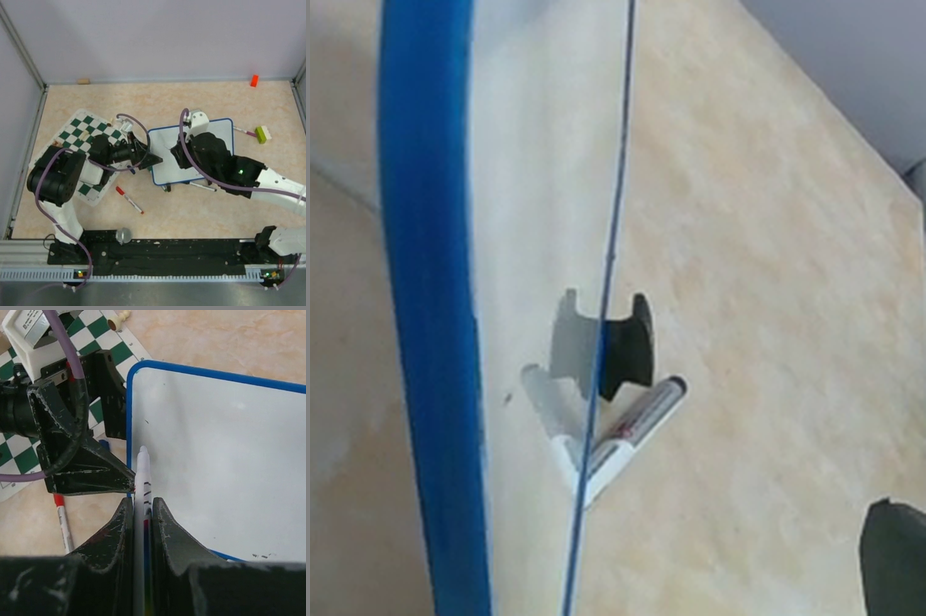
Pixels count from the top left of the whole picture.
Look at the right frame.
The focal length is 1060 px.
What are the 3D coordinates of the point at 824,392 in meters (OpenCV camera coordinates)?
(0.093, 0.039, 0.489)

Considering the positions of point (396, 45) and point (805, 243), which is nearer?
point (396, 45)

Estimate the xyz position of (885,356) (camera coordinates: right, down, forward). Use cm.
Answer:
(13.8, 2.6, 56.1)

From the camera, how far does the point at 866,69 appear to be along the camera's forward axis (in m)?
0.77

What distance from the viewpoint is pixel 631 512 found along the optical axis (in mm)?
340

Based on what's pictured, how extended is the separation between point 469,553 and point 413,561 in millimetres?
183

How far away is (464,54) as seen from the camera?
0.224 ft

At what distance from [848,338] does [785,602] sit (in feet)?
0.64

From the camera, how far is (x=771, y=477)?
0.41 m

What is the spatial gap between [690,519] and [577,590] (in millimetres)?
70

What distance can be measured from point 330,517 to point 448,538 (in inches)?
6.90

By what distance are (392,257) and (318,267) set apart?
23.7 cm

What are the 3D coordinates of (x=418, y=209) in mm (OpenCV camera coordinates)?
(-13, -6, 70)

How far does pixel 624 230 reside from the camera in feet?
1.42

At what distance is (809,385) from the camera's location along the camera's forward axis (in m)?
0.48

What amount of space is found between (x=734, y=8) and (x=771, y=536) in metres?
0.40

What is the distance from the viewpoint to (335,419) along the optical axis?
27.3 centimetres

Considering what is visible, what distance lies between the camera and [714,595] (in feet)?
1.14

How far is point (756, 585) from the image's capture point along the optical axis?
36.9cm
